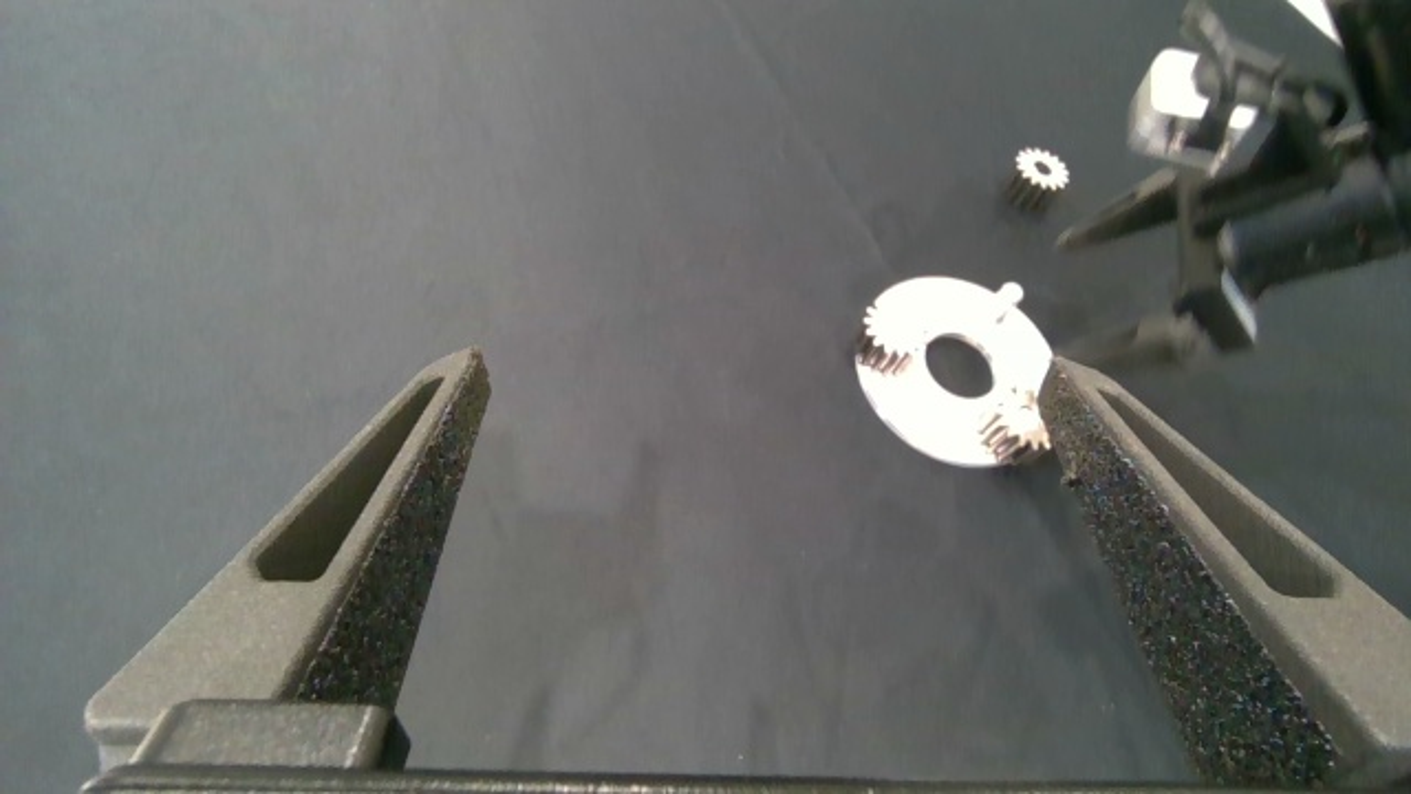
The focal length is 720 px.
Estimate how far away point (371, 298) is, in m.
0.43
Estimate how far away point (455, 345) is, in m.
0.43
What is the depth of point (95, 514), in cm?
35.2
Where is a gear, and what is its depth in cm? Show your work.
Pixel: (1041, 173)
Edges: (1030, 209), (1047, 152)
Apparent size = sqrt((1047 - 1030)**2 + (209 - 152)**2) = 59 px
Physical size ~ 4.8 cm
Distance = focal length * physical size / apparent size = 720 * 4.8 / 59 = 58.6 cm
